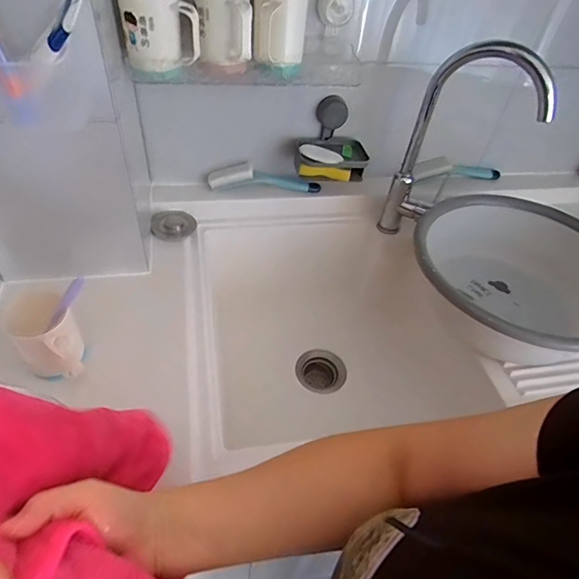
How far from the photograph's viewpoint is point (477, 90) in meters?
0.907

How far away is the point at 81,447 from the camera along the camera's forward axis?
311 millimetres

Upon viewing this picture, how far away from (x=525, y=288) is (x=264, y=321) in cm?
58.3

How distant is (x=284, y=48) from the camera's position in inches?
26.47

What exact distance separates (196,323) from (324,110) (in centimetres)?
47.3

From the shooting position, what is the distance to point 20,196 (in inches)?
23.42

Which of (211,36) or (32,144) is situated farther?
(211,36)

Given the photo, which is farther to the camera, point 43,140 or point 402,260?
point 402,260

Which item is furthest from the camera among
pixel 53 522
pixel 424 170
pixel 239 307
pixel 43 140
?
pixel 239 307

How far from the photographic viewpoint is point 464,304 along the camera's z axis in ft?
2.054

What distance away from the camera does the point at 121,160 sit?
1.882 ft

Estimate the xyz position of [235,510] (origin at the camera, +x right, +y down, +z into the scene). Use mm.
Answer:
(-43, 174, 333)

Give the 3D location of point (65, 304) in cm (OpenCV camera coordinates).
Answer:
(-28.4, 1.9, 53.5)

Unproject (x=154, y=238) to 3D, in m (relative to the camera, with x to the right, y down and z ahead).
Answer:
(-0.256, -0.097, 0.803)

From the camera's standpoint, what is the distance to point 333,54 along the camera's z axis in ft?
2.463

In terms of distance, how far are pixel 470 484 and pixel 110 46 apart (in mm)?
684

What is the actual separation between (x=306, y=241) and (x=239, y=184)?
0.204 m

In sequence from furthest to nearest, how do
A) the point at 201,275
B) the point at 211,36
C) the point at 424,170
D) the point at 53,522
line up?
the point at 424,170 → the point at 201,275 → the point at 211,36 → the point at 53,522

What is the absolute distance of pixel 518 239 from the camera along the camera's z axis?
0.828 m

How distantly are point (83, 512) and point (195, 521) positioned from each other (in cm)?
8.1

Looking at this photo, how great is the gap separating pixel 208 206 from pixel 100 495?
0.683 metres

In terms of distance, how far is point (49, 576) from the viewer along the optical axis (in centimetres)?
24.8

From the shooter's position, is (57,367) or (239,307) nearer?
(57,367)
